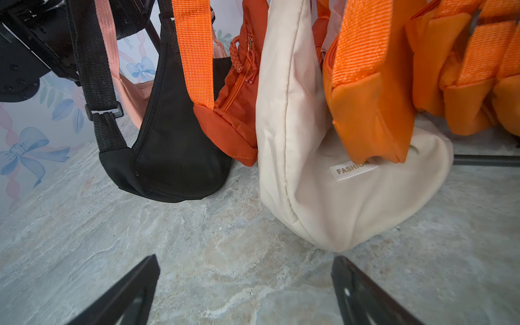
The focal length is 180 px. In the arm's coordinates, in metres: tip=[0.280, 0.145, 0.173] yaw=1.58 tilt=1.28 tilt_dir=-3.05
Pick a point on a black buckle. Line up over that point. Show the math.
Black buckle: at (118, 114)
Spot straight below the gripper: (283, 319)
Gap right in the image ≈ -0.132 m
Gap up in the image ≈ 0.132 m
Image right, in the arm's axes = (cos(yaw), sin(yaw)) = (cos(1.58), sin(1.58)) = (-0.009, 1.000)
Image up, in the arm's axes = (-sin(yaw), cos(yaw)) = (-1.000, -0.009)
Move = gap right × image right + gap up × image up = -0.132 × (-0.009, 1.000) + 0.132 × (-1.000, -0.009) = (-0.131, -0.133) m
Target = tip + move = (0.280, 0.145) + (-0.131, -0.133) = (0.149, 0.012) m
Length of the move = √((-0.131)² + (-0.133)²) = 0.187 m
Lined up to begin with (within 0.02 m)? 0.187 ≥ 0.02, so no
